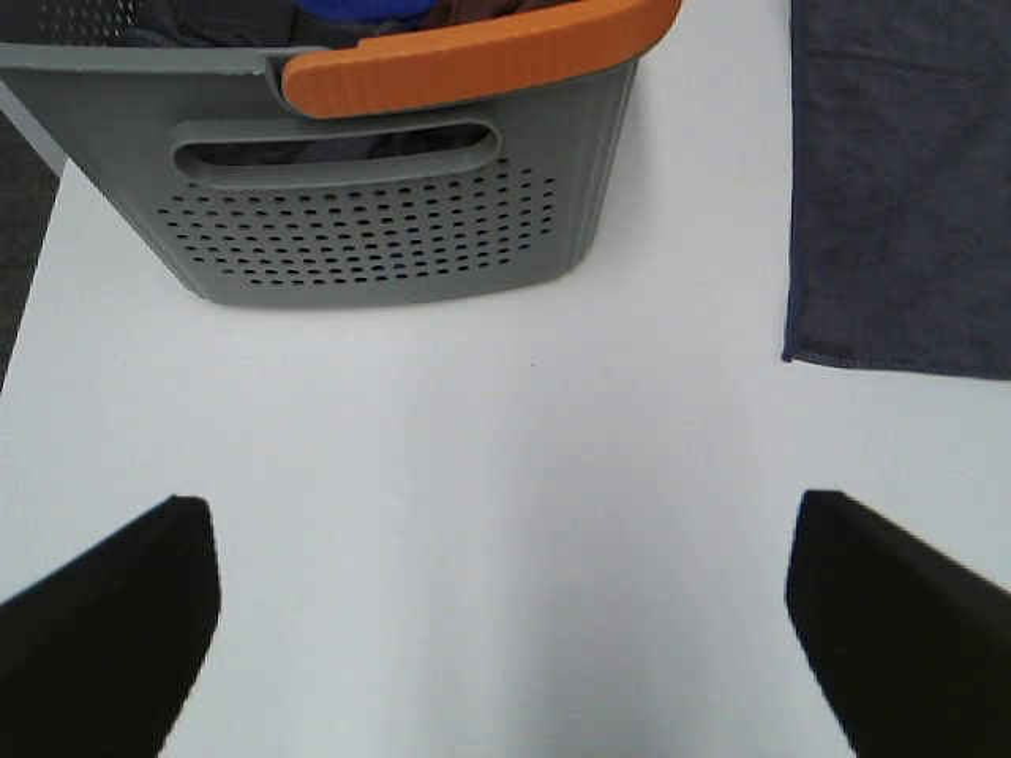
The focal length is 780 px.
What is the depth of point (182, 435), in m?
0.395
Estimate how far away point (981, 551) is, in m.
0.365
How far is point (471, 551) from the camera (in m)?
0.368
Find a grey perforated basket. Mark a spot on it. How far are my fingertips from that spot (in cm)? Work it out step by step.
Where the fingertips would meet: pixel (502, 549), depth: about 12.1 cm
Grey perforated basket: pixel (493, 213), depth: about 34.9 cm
Forward = object depth - fingertip depth = 34.9 - 12.1 = 22.8 cm
Right of the fingertips: about -0.4 cm
Down from the fingertips: about -9.0 cm
Total distance = sqrt(forward^2 + right^2 + down^2) = sqrt(22.8^2 + (-0.4)^2 + (-9.0)^2) = 24.5 cm
